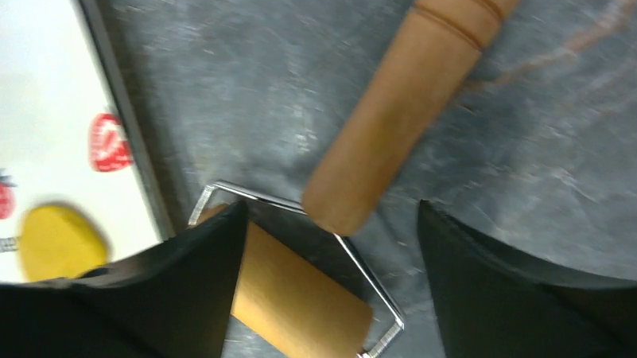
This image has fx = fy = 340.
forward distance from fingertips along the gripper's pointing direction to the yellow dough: 1.9 cm.
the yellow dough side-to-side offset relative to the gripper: Left: 17.5 cm.
